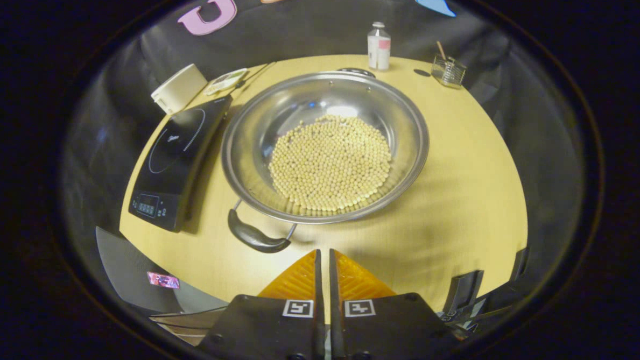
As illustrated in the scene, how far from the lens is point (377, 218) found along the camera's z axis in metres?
0.208

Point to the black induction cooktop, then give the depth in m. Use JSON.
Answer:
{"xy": [177, 157], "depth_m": 0.264}

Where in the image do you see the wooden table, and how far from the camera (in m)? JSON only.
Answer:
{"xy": [462, 189], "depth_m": 0.202}

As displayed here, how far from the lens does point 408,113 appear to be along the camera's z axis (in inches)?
7.93

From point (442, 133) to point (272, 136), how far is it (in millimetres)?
311

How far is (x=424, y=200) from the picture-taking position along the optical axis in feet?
0.681

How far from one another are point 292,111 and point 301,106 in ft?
0.061

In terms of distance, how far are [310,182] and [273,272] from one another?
0.495 ft

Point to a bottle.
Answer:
(379, 45)

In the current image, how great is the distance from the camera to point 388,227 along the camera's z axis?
7.86 inches

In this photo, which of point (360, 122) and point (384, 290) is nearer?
point (384, 290)

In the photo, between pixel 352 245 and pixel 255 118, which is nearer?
pixel 352 245

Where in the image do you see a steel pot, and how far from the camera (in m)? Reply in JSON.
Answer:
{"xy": [322, 146], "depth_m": 0.262}

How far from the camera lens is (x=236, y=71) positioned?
0.508 meters

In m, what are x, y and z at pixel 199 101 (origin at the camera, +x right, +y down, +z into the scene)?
(-0.460, -0.339, 0.473)

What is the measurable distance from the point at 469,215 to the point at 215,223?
402 mm

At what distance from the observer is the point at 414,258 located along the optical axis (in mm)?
174

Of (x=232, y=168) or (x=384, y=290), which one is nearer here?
(x=384, y=290)

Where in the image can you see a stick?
(441, 49)

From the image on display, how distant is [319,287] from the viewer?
78 mm

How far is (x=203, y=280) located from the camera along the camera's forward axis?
19.4 centimetres

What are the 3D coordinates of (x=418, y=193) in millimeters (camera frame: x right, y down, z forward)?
(138, 22, 213)
